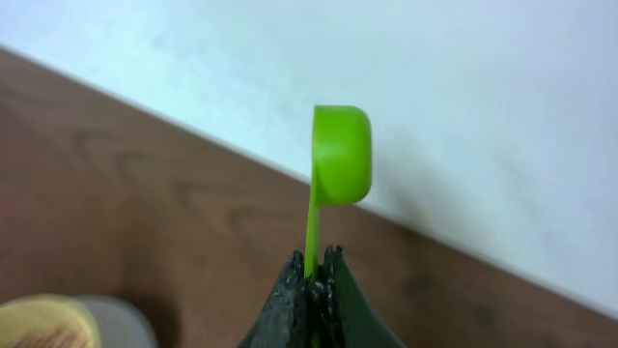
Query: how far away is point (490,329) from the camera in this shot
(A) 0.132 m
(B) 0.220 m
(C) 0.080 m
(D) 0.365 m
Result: (D)
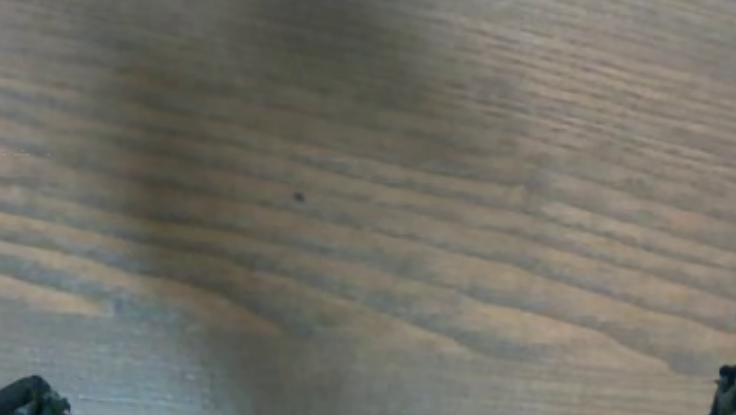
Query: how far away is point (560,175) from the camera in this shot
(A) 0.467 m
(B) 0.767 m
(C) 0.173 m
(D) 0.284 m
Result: (D)
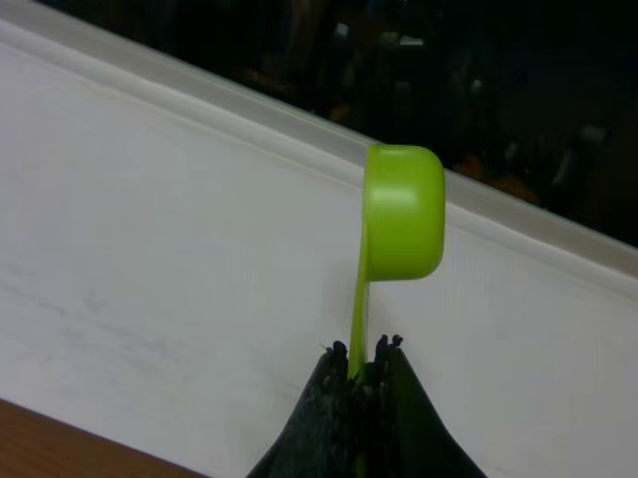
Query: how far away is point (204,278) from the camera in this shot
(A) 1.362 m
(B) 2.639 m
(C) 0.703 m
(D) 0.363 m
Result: (D)
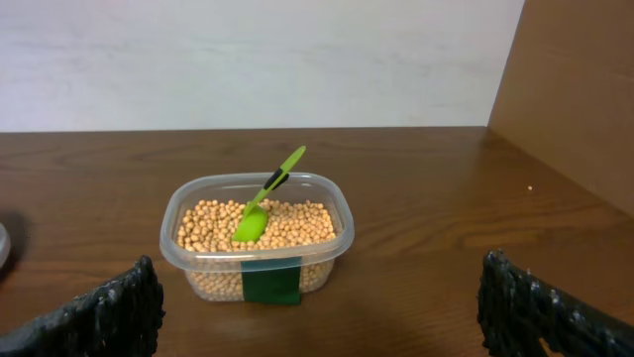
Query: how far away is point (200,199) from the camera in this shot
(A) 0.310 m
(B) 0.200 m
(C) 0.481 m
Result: (A)
